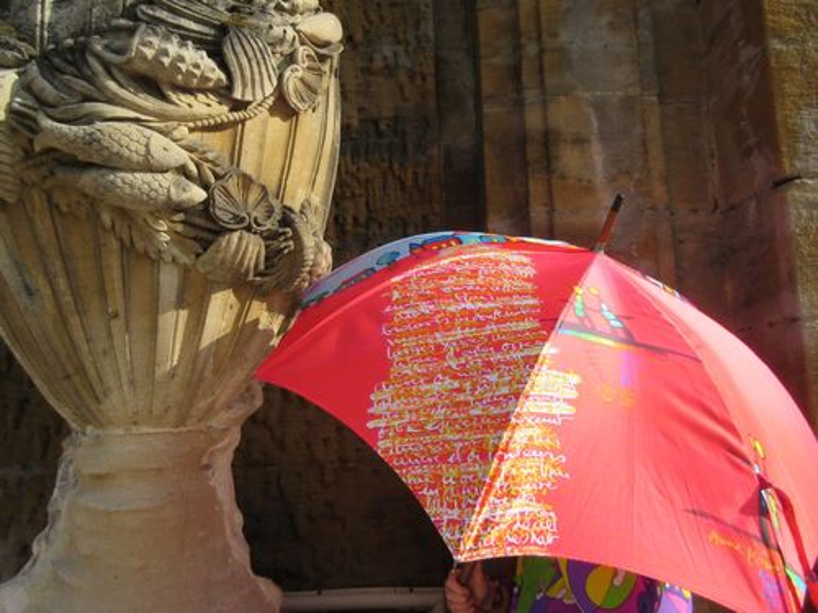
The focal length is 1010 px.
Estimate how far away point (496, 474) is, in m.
1.503
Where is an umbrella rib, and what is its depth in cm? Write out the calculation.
Location: (511, 429)
Opposite edges: (462, 559), (589, 252)
Apparent size = √((589 - 462)² + (559 - 252)²) = 332 px
Actual size ≈ 48.0 cm
Distance = focal length · actual size / apparent size = 1010 · 48.0 / 332 = 146.0 cm
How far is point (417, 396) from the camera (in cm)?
165.5
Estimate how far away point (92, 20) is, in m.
2.120
